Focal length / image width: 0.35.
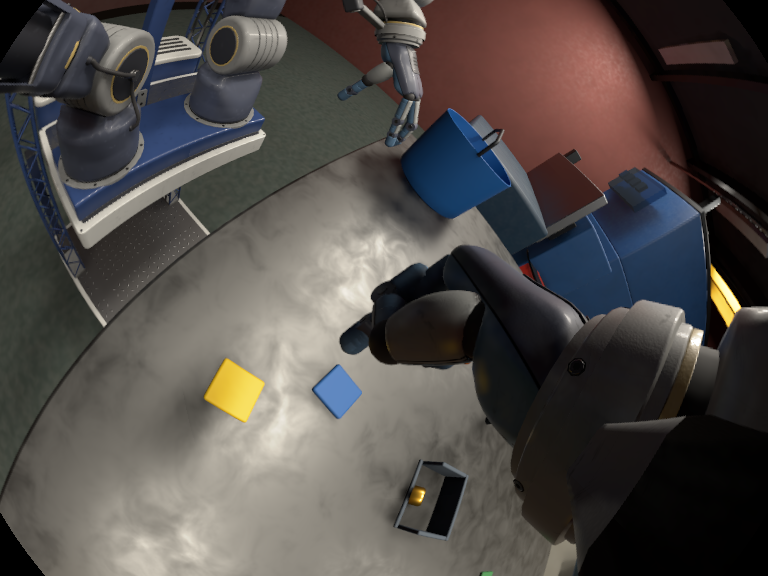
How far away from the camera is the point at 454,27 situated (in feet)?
8.523

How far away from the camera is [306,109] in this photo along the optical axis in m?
2.074

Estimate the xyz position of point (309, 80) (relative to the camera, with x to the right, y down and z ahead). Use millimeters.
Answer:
(-858, -2389, 2358)

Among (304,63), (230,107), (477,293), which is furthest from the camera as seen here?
(304,63)

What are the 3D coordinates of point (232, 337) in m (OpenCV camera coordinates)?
(-0.192, 0.063, 0.299)

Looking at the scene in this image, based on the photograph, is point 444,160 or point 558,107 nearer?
point 444,160

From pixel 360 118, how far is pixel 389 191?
103.67 inches

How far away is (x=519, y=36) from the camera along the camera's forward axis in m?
2.334

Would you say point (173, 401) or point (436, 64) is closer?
point (173, 401)

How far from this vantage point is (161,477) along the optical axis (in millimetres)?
167

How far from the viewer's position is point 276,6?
24.7cm

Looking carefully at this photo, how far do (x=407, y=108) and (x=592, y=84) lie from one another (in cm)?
467.6

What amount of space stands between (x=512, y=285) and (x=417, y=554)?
52.4 centimetres

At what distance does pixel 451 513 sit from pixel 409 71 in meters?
0.657

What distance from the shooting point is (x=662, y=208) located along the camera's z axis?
1.687 meters

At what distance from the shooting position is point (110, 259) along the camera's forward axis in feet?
2.045

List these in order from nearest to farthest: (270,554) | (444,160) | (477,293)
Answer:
(477,293) → (270,554) → (444,160)

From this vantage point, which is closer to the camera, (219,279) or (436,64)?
(219,279)

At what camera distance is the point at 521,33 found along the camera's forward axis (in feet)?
7.498

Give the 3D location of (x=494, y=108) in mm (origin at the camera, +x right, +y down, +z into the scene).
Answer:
(1725, -2803, 3286)

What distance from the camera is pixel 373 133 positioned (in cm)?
268.8

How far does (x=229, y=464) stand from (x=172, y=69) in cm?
81.8

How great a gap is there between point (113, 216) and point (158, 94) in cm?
34.4
